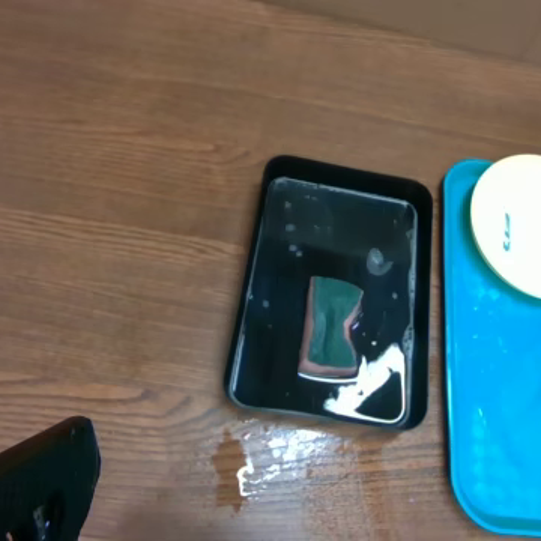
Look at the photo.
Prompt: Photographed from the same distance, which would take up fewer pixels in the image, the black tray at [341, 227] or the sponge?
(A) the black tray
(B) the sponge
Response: B

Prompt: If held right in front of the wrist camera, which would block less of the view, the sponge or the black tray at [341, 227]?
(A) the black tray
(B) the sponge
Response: B

